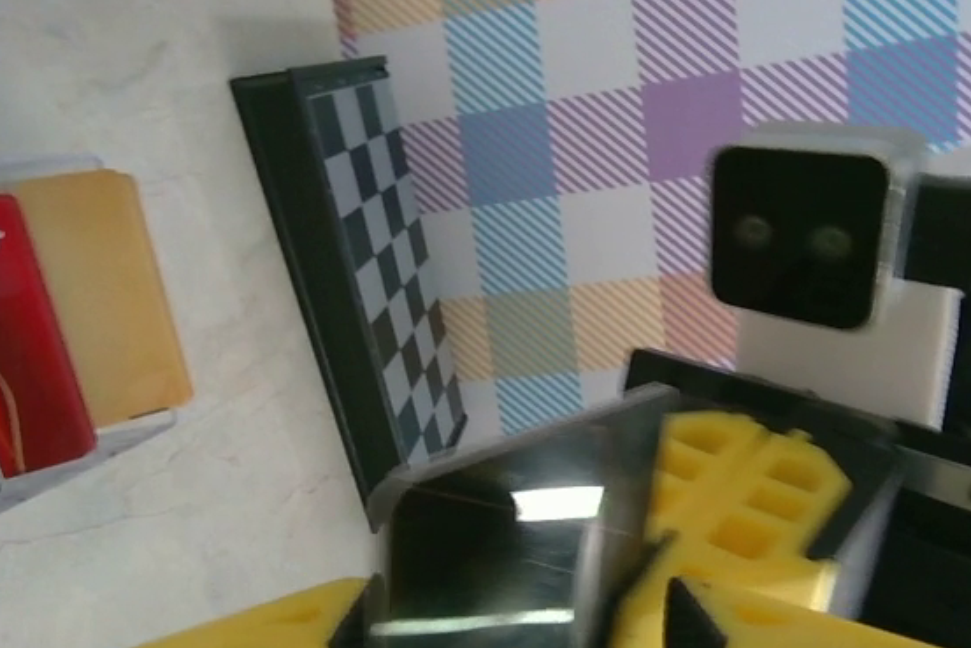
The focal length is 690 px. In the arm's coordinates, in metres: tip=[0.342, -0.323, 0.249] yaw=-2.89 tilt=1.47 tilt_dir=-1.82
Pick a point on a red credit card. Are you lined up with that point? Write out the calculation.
Red credit card: pixel (23, 376)
Spot straight below the gripper: (528, 614)
Error right in the image ~ 0.048 m, after correcting for the viewing angle (in raw pixels, the point is left of the landing spot)
Error up in the image ~ 0.093 m
Image right, in the arm's axes = (cos(yaw), sin(yaw)) = (cos(-2.89), sin(-2.89)) = (-0.969, -0.249)
Image up, in the arm's axes = (-sin(yaw), cos(yaw)) = (0.249, -0.969)
Move = error right * image right + error up * image up = 0.048 * (-0.969, -0.249) + 0.093 * (0.249, -0.969) = (-0.023, -0.102) m
New position = tip + move = (0.342, -0.323) + (-0.023, -0.102) = (0.319, -0.425) m
Length of the move = sqrt((-0.023)**2 + (-0.102)**2) = 0.105 m
Lined up (within 0.02 m)? 0.105 >= 0.02, so no
